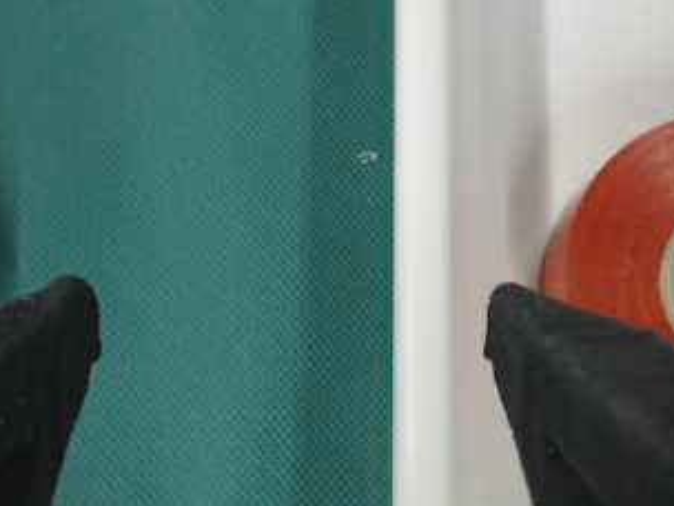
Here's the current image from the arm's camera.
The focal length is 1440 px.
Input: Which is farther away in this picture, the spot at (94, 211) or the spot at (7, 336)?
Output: spot at (94, 211)
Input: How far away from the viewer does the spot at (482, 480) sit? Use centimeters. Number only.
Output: 28.4
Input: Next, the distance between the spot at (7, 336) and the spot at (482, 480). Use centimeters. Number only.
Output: 17.1
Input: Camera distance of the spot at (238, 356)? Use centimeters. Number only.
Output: 28.6
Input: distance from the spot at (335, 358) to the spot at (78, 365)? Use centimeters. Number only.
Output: 14.3
